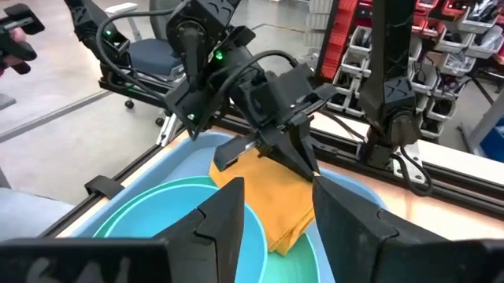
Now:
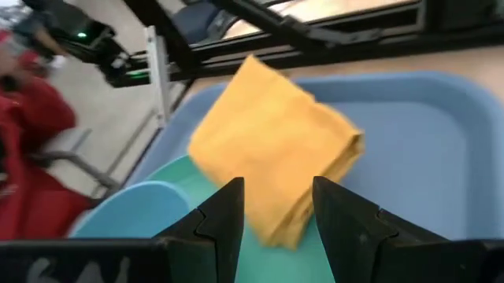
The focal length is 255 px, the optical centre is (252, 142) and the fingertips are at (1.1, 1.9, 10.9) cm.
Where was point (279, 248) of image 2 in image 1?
[274, 253]
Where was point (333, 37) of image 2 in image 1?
[311, 140]
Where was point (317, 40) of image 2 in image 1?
[302, 137]
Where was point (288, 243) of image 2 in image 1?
[284, 250]
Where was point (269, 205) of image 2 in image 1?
[275, 219]
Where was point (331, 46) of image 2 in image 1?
[309, 145]
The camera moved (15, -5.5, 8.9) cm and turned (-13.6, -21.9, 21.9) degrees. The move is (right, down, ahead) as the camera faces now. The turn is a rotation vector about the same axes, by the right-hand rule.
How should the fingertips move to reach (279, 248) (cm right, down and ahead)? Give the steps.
Match in image 1: (274, 253)
Lens distortion: small
Corrected for the turn = (274, 253) rotated by (13.6, 21.9, -21.9) degrees = (407, 161)
Shift in x = 407 - 279 = 128 px
Pixels from centre = 407 - 252 = 155 px
Depth = (focal length * move right - pixels from centre * move ahead) / shift = (255 * 15 - 155 * 8.9) / 128 = (3825 - 1379.5) / 128 = 2445.5 / 128 = 19.1 cm
Right of the camera = (x - centre x) * depth / focal length = (279 - 252) * 19.1 / 255 = 2.0 cm
Down from the camera = (y - centre y) * depth / focal length = (248 - 142) * 19.1 / 255 = 7.9 cm
From the fingertips = (right, down, depth) - fingertips = (2.0, 7.9, 19.1) - (1.1, 1.9, 10.9) = (0.9, 6.0, 8.2) cm
Between the fingers? no
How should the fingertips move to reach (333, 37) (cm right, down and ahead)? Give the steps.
Match in image 1: (311, 140)
Lens distortion: small
Corrected for the turn = (311, 140) rotated by (13.6, 21.9, -21.9) degrees = (414, 23)
Shift in x = 414 - 333 = 81 px
Pixels from centre = 414 - 252 = 162 px
Depth = (focal length * move right - pixels from centre * move ahead) / shift = (255 * 15 - 162 * 8.9) / 81 = (3825 - 1441.8) / 81 = 2383.2 / 81 = 29.4 cm
Right of the camera: about 9.4 cm
Down from the camera: about -12.3 cm
From the fingertips = (right, down, depth) - fingertips = (9.4, -12.3, 29.4) - (1.1, 1.9, 10.9) = (8.3, -14.2, 18.5) cm
Between the fingers? no
